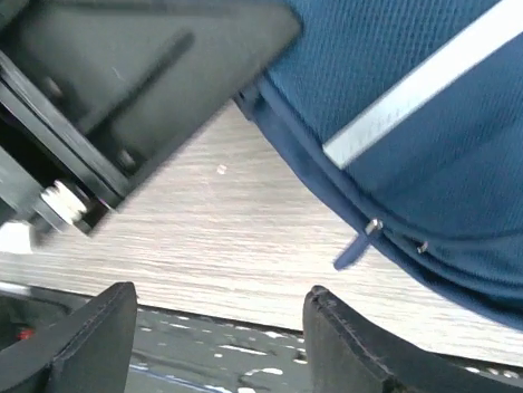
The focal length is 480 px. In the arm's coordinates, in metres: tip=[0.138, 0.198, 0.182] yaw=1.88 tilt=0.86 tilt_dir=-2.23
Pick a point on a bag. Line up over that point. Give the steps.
Bag: pixel (476, 106)
Spot straight below the gripper: (380, 220)
Error right in the image ≈ 0.063 m
Error up in the image ≈ 0.058 m
Image right, in the arm's axes = (cos(yaw), sin(yaw)) = (cos(1.88), sin(1.88)) = (-0.304, 0.953)
Image up, in the arm's axes = (-sin(yaw), cos(yaw)) = (-0.953, -0.304)
Move = error right × image right + error up × image up = 0.063 × (-0.304, 0.953) + 0.058 × (-0.953, -0.304) = (-0.074, 0.042) m
Goal = tip + move = (0.138, 0.198) + (-0.074, 0.042) = (0.064, 0.240) m
Length of the move = √((-0.074)² + 0.042²) = 0.085 m
Lined up before moving (within 0.02 m)? 0.085 ≥ 0.02, so no
